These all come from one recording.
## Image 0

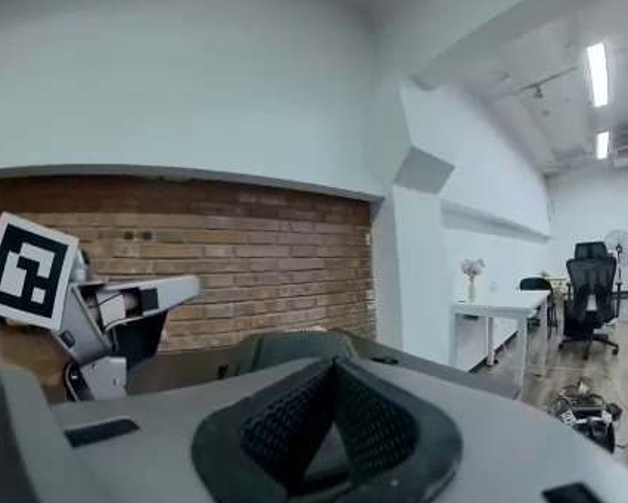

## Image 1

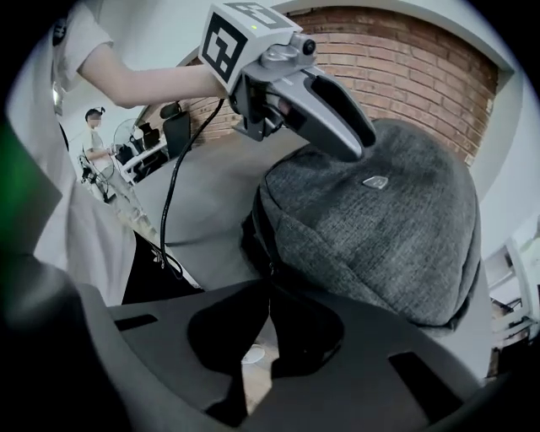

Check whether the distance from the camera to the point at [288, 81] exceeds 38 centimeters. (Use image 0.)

Yes

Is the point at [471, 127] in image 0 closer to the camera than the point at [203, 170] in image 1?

No

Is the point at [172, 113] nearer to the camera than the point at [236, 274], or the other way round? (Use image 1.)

point at [236, 274]

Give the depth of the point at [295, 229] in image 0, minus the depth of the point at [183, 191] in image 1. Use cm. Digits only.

72.7

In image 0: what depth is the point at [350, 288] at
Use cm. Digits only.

112.1

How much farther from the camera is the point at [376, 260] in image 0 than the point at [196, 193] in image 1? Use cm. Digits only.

89.1

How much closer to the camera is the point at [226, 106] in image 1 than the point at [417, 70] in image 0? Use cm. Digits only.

18.6

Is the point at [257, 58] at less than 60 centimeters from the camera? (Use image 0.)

No

